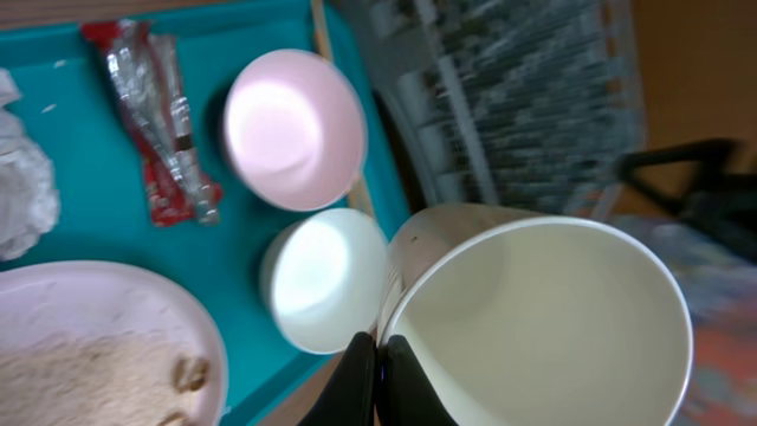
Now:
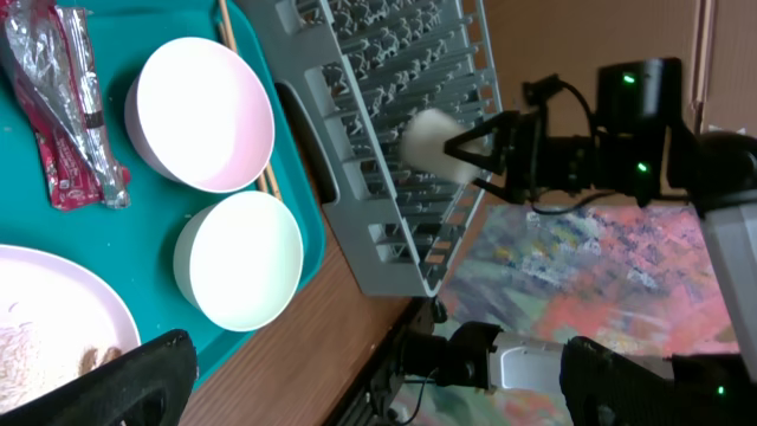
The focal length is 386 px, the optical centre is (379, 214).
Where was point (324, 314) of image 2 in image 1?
hidden
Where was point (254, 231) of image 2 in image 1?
[341, 248]
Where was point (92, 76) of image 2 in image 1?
[183, 100]
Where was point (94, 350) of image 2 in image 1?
[185, 360]
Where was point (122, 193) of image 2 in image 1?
[212, 211]
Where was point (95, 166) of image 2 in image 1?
[186, 186]
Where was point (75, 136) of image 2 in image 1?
[170, 158]
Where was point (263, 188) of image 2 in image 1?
[352, 203]
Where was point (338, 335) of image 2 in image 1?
hidden
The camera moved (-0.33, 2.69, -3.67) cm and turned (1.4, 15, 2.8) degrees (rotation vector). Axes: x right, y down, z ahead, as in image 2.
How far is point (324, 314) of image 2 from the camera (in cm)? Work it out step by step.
Match in image 1: hidden, so can't triangulate
Depth by eye: about 48.2 cm
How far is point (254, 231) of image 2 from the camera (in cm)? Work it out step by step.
Match in image 1: (341, 248)
Lens distortion: small
Without the rotation = (341, 248) rotated by (-1.4, -15, -2.8) degrees = (236, 265)
Parallax in y = 265 - 231 = 34 px
Pixels from centre = 265 - 214 = 51 px
Depth = (focal length * move down - pixels from centre * move ahead) / parallax = (386 * 2.69 - 51 * (-3.67)) / 34 = (1038.34 - (-187.17)) / 34 = 1225.51 / 34 = 36.0 cm
